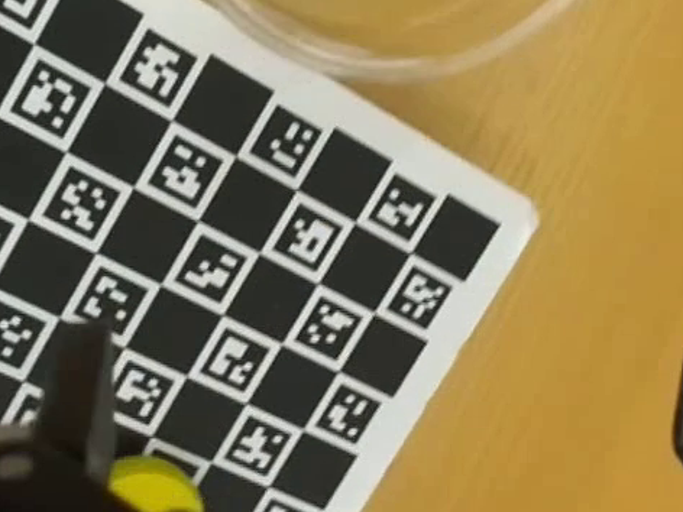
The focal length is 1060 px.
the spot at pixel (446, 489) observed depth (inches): 14.0
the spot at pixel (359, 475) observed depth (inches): 12.6
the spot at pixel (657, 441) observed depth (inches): 15.3
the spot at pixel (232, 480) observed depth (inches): 12.0
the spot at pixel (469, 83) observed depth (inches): 12.3
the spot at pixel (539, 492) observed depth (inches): 14.7
